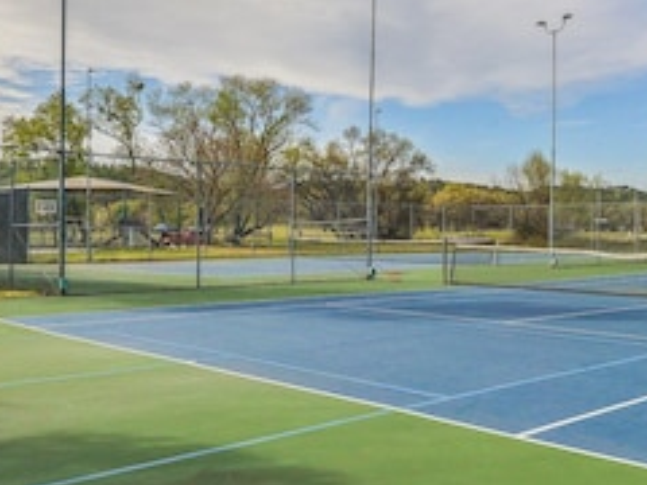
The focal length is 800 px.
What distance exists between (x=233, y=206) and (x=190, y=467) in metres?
34.8

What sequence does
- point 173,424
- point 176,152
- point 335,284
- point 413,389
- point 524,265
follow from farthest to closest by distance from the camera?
point 176,152 → point 524,265 → point 335,284 → point 413,389 → point 173,424

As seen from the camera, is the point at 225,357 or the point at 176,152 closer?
the point at 225,357

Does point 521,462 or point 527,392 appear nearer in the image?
point 521,462

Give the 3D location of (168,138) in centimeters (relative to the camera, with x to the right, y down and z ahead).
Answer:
(-1014, -691, 5384)

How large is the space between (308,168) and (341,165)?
3.93m

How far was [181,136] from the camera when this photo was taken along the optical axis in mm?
53814

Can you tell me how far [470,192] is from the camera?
6500cm

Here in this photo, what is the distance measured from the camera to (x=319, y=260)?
3129 cm

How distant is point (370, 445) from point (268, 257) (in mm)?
28266

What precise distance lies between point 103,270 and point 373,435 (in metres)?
22.1

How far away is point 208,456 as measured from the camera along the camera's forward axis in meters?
5.64

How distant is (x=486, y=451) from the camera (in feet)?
18.6

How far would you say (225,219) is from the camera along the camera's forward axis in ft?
131

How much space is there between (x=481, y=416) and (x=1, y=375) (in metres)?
5.11

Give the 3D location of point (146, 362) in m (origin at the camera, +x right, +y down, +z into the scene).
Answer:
(-2.01, 1.38, 9.43)

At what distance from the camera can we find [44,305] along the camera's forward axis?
16.1 meters

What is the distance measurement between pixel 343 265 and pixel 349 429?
76.8ft

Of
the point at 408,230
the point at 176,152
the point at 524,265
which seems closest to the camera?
the point at 524,265

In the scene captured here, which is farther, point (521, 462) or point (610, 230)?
point (610, 230)

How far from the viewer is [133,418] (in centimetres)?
675

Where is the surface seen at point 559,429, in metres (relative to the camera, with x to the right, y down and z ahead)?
(1.86, 1.47, 6.22)

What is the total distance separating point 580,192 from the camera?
46.2 m
